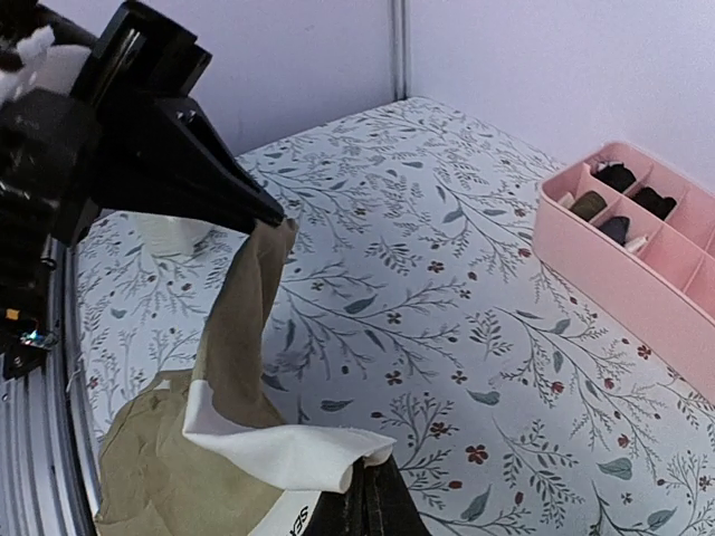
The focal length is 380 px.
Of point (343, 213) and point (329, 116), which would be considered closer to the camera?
point (343, 213)

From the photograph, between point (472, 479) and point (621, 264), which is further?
point (621, 264)

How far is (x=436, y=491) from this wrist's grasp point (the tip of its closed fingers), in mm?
188

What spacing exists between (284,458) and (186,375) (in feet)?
0.93

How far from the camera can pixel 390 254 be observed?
41.0cm

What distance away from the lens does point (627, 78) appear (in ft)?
1.23

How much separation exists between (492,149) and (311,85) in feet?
1.17

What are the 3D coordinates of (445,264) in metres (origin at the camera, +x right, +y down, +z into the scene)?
(0.090, -0.001, 0.394)

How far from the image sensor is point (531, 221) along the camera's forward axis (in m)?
0.44

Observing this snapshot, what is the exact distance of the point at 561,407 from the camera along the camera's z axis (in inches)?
10.61

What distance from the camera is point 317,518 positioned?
0.06 m

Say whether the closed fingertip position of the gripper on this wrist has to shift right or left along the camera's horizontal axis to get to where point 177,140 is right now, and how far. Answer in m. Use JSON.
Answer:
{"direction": "left", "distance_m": 0.068}

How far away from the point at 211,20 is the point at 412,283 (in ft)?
1.69

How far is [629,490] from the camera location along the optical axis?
20.8cm

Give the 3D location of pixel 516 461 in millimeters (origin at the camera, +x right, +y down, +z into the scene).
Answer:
(118, 148, 244)

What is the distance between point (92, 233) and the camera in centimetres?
48.9

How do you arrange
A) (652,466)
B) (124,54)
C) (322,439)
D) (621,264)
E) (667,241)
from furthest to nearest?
(667,241) → (621,264) → (652,466) → (124,54) → (322,439)

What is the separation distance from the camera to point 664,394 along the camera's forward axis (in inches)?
10.14

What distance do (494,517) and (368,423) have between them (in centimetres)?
12.1

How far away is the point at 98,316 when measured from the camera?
37.0cm

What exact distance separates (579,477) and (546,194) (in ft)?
0.88

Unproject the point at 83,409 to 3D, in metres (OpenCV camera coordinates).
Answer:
(-0.272, 0.142, 0.288)

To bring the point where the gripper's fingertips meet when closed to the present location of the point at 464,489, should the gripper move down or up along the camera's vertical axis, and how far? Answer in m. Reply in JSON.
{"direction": "down", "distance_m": 0.109}

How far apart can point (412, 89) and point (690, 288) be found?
66.0cm

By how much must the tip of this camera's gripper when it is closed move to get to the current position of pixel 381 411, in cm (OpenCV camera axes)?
(1.6, 6.3, 19.2)

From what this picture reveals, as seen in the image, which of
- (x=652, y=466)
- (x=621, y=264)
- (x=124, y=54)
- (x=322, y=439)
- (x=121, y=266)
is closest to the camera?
(x=322, y=439)

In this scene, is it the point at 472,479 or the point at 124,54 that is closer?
the point at 124,54
